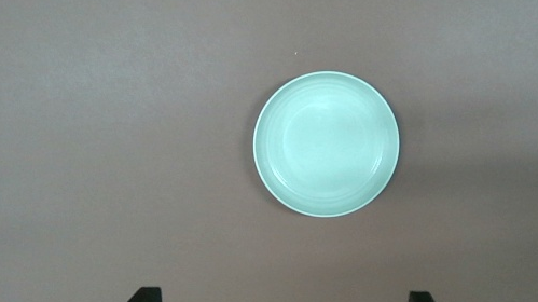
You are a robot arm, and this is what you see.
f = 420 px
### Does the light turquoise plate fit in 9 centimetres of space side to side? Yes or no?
No.

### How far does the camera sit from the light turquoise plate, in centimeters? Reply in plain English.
The light turquoise plate is at a depth of 53.5 centimetres.

